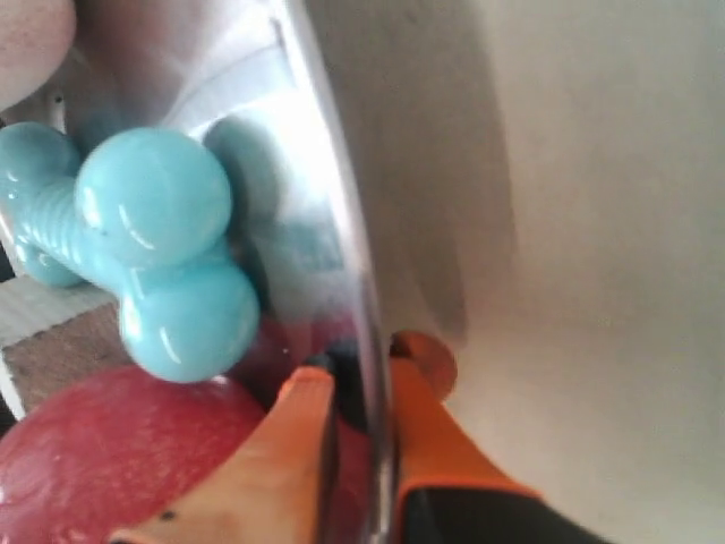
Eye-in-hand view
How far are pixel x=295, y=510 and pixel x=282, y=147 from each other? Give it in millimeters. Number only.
73
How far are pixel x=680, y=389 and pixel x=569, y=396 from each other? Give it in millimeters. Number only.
25
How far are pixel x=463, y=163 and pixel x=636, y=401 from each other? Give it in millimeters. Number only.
59
